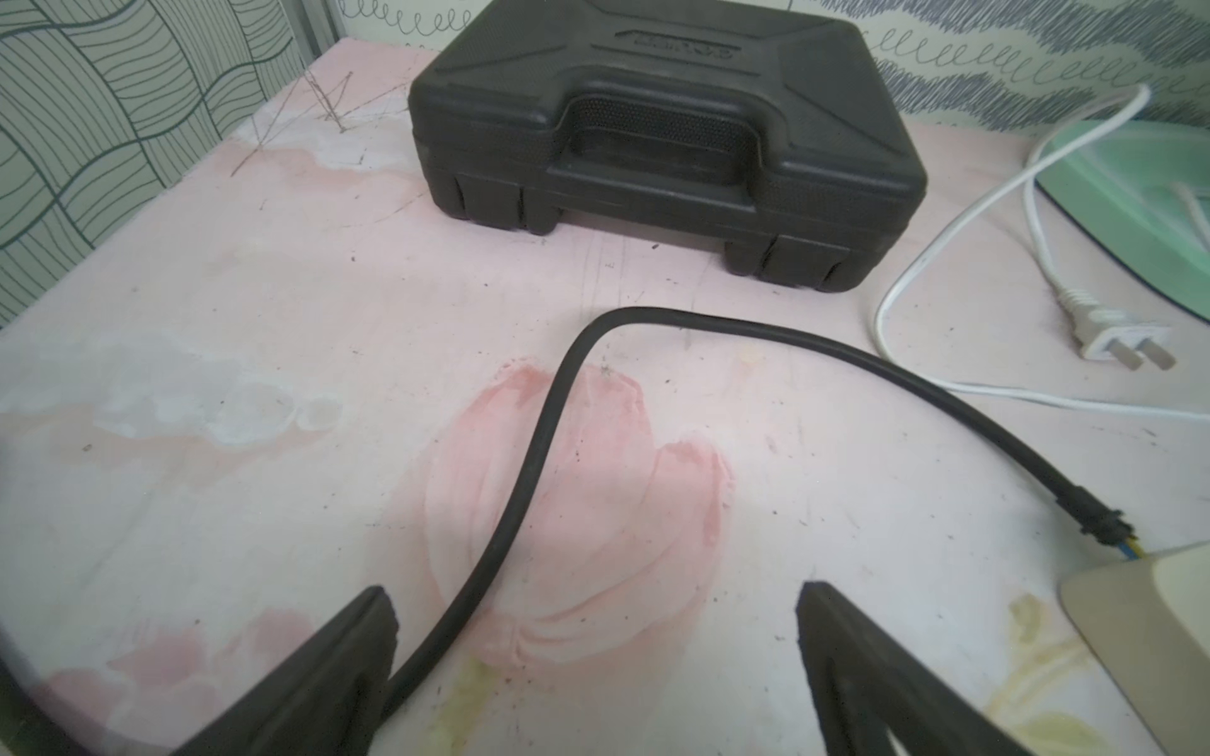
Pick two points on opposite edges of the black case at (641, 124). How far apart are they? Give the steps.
True size ≈ 22.6 cm
Opposite edges: (411, 87), (923, 170)
Size in the image = sqrt((923 - 411)^2 + (170 - 87)^2) = 519 px
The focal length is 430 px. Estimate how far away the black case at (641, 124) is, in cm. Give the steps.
Distance = focal length * true size / size in the image = 430 * 22.6 / 519 = 18.7 cm
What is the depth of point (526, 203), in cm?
22.1
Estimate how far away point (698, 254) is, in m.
0.235
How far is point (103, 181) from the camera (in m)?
0.260
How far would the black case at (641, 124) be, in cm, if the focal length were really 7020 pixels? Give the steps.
Distance = focal length * true size / size in the image = 7020 * 22.6 / 519 = 305.7 cm
